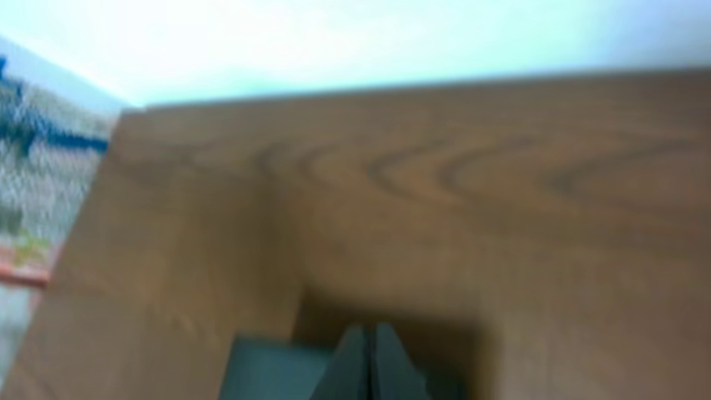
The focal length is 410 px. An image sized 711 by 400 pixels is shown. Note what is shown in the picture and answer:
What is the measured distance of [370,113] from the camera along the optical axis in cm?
50.6

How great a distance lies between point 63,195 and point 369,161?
2.475ft

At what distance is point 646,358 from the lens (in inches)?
11.02

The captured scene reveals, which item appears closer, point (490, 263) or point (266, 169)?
point (490, 263)

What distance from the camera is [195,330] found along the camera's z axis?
54.6cm

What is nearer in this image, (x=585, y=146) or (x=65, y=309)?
(x=585, y=146)

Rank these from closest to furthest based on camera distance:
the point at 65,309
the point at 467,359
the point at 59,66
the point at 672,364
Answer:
the point at 672,364
the point at 467,359
the point at 65,309
the point at 59,66

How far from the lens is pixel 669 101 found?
32.8 centimetres

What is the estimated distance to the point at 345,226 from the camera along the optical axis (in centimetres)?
46.6

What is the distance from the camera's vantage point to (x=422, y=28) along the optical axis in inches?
16.29

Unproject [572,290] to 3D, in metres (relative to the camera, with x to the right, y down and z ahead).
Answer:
(0.175, 0.073, 0.320)

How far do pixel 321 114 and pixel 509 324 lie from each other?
355mm

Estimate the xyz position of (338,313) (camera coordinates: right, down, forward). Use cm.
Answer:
(-1.8, 12.1, 43.3)

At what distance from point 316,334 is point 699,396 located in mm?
324

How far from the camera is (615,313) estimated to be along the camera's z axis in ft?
0.98

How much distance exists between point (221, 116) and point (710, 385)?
681 millimetres

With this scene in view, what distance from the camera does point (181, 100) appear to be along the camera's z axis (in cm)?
78.4

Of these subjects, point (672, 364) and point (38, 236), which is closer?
point (672, 364)

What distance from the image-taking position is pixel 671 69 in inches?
13.22

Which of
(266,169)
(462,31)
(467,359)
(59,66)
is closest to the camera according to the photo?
(467,359)

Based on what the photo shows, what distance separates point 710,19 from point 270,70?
484 mm

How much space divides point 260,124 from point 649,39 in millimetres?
486

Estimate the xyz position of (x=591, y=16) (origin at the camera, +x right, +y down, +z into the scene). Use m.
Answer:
(0.198, -0.153, 0.334)
